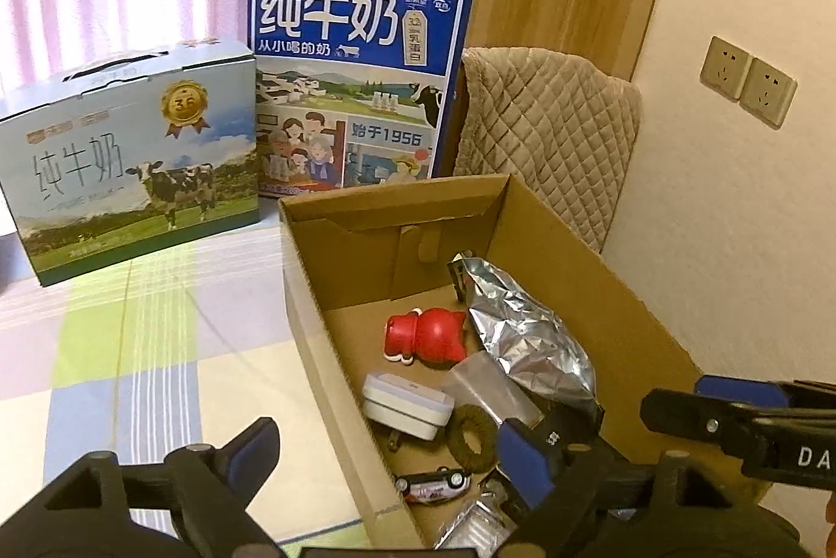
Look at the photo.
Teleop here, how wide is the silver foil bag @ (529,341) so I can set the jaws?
6 cm
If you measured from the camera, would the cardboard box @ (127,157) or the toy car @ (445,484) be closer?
The toy car
